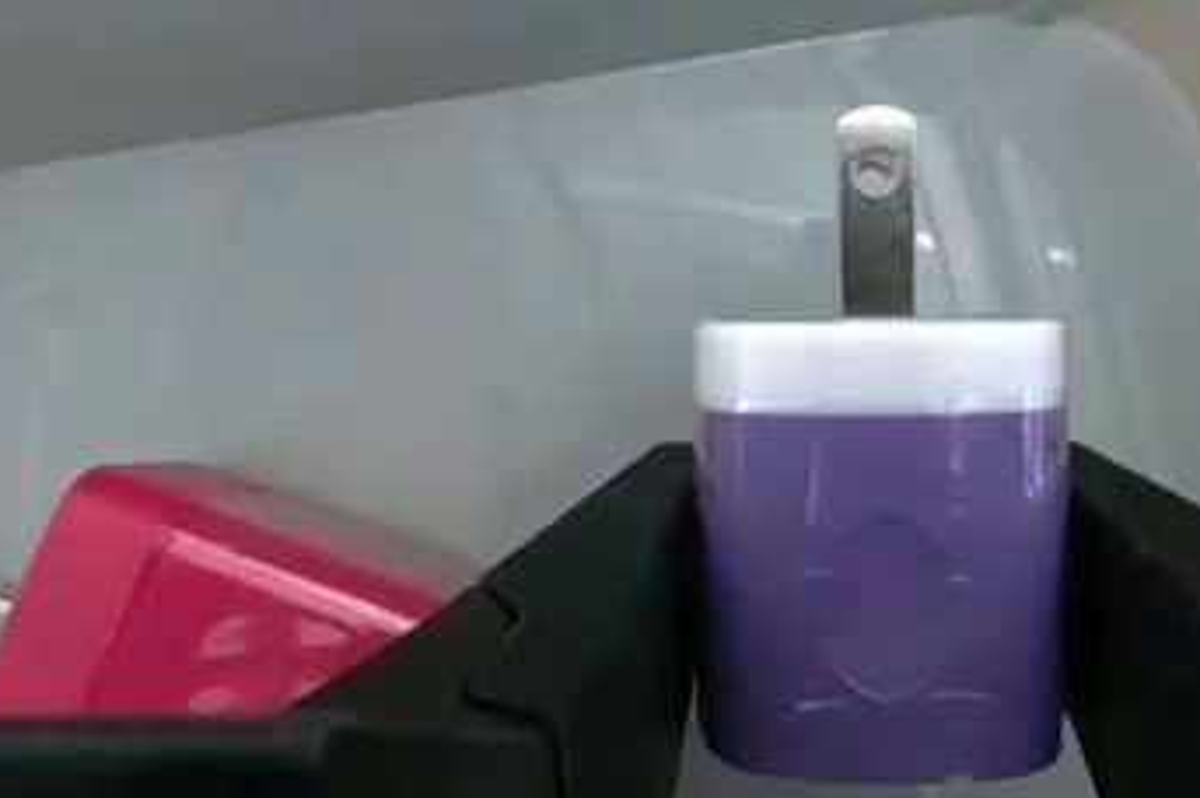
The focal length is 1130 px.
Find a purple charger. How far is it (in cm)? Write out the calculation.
Pixel: (879, 544)
Edges: (881, 320), (881, 782)
Apparent span = 782 - 320 = 462 px
Physical span: about 3.4 cm
Distance = focal length * physical span / apparent span = 1130 * 3.4 / 462 = 8.3 cm
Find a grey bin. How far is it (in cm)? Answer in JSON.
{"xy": [505, 288], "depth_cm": 12.3}
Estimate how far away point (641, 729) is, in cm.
7.7
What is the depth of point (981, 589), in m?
0.08
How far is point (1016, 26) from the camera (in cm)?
12.5
